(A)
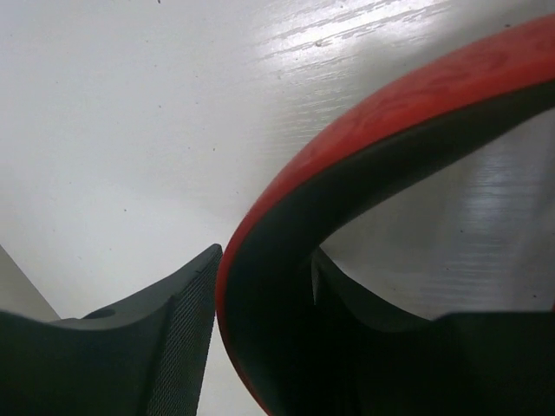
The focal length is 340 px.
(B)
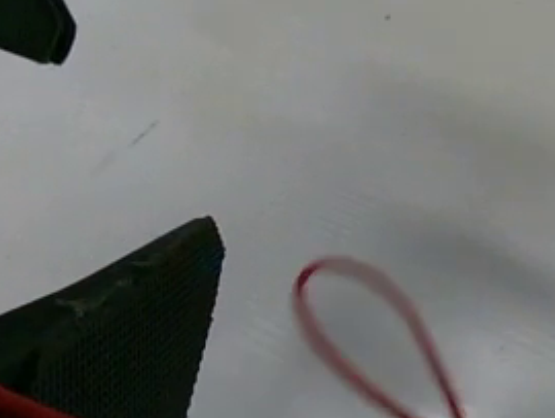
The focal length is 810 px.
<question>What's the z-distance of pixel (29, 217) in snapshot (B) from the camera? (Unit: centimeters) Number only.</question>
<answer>51.2</answer>
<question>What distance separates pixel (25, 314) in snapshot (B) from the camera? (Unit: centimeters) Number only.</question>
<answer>10.9</answer>
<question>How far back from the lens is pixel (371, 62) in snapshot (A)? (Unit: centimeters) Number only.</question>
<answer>9.9</answer>
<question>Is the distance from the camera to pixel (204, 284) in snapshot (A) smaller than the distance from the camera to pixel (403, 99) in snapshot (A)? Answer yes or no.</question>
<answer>No.</answer>
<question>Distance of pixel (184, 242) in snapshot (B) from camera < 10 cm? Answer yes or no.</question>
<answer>No.</answer>
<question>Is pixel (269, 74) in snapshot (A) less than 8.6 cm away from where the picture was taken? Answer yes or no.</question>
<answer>No.</answer>
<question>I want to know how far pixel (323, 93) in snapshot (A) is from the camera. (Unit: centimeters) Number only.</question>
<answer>11.1</answer>
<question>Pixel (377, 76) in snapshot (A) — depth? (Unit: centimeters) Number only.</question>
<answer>10.0</answer>
